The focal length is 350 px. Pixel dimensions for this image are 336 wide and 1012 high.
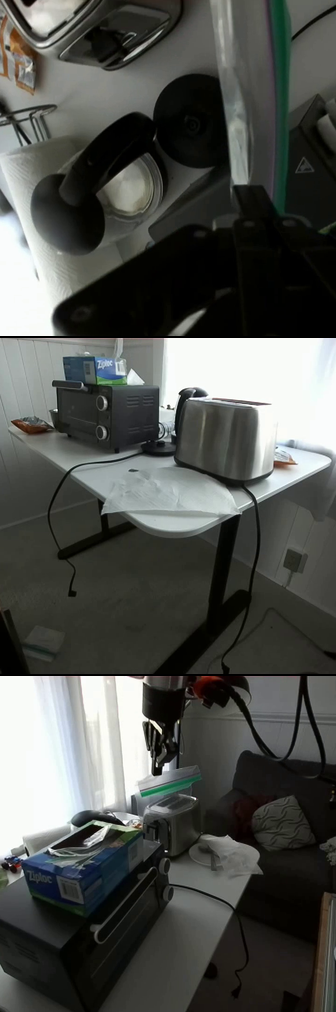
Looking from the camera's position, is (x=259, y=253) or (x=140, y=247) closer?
(x=259, y=253)

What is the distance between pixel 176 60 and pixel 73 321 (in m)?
0.49

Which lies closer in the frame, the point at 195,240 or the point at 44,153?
the point at 195,240

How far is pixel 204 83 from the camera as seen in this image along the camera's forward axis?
514 millimetres

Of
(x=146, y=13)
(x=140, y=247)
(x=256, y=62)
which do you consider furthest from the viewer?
(x=140, y=247)

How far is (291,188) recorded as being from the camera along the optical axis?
328mm

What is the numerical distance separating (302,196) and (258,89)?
191 mm

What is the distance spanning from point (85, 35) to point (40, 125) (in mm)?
304

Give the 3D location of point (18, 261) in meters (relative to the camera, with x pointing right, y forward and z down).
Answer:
(-0.322, 0.773, 0.202)

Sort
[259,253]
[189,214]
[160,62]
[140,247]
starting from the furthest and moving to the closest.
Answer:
1. [140,247]
2. [160,62]
3. [189,214]
4. [259,253]

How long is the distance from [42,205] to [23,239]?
0.38m

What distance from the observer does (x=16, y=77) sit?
64.5cm

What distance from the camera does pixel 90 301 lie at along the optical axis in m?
0.09

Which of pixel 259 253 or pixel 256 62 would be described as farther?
pixel 256 62

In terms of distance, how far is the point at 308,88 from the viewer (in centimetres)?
47.6

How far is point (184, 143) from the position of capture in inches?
21.66

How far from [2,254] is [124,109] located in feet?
1.39

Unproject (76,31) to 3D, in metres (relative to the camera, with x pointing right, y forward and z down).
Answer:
(-0.100, 0.391, -0.149)

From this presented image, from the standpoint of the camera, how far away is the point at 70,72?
2.001ft

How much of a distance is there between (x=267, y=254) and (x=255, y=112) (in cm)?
8.7

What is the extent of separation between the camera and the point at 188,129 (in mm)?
539

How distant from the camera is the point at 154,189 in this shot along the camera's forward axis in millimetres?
579

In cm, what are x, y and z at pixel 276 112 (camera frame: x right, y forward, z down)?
(5.3, 16.9, -2.7)
